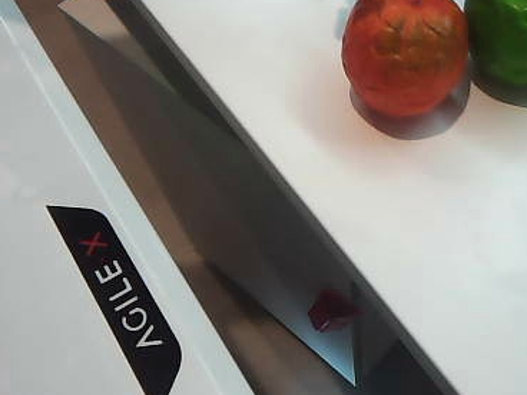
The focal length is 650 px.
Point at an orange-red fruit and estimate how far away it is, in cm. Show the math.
Pixel: (404, 37)
Opposite edges: (342, 48), (467, 48)
Apparent size = 467 - 342 = 125 px
Physical size ≈ 6.8 cm
Depth = focal length · physical size / apparent size = 650 · 6.8 / 125 = 35.4 cm
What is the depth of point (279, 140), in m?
0.398
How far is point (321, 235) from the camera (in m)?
0.371
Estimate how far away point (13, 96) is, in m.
0.437
